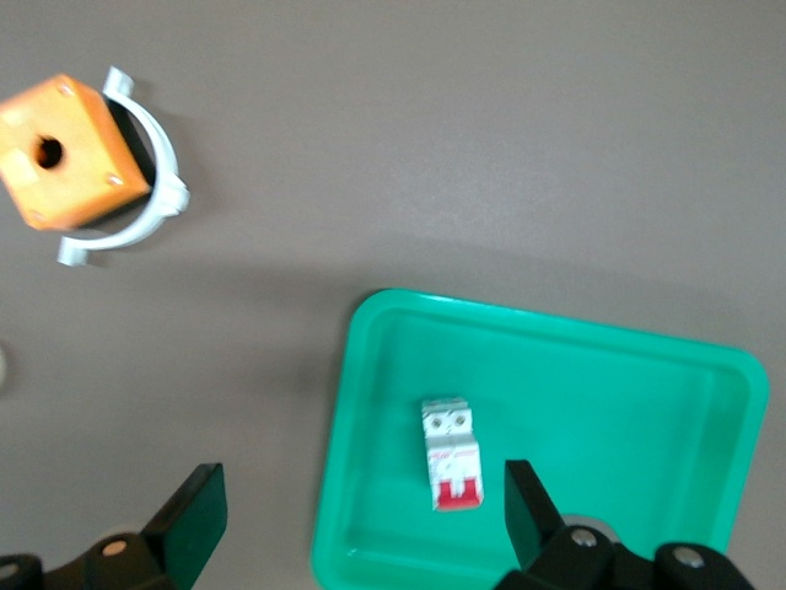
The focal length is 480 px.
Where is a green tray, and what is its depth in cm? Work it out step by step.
Position in the image: (634, 424)
Opposite edges: (332, 434), (737, 502)
Size in pixels = sqrt((737 - 332)^2 + (502 - 434)^2) = 411 px
Real size: about 32.6 cm
Depth = focal length * real size / size in pixels = 480 * 32.6 / 411 = 38.1 cm
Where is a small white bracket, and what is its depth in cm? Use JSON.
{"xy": [170, 196], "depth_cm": 36.2}
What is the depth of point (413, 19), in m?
0.356
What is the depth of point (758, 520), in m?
0.407
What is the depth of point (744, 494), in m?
0.404
